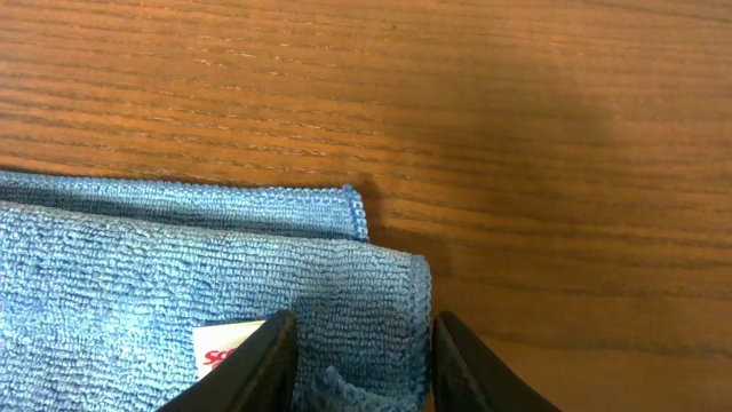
The distance separating the cloth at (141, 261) from the fingertips is 0.063 metres.
From the current fingertip position, the white label is reached by moving 0.037 metres to the left, 0.000 metres up and 0.000 metres back.
